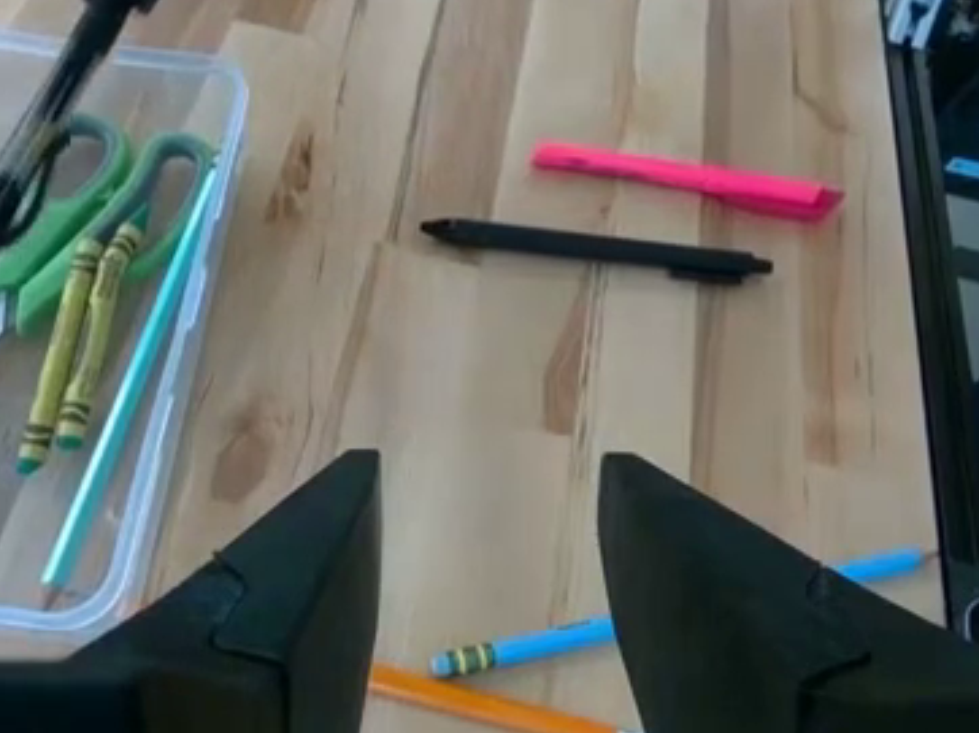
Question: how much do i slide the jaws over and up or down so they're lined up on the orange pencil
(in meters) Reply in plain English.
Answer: The lateral and vertical move bringing the gripper in line with the orange pencil is 0.022 m right and 0.141 m down.

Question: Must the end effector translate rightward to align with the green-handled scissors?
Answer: No

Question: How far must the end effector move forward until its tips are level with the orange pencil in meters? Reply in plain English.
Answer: The approach-axis offset between the TCP and the orange pencil is 0.114 m.

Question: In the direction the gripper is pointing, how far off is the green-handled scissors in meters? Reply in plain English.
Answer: Moving straight along its axis, the tool tip reaches the level of the green-handled scissors after 0.194 m.

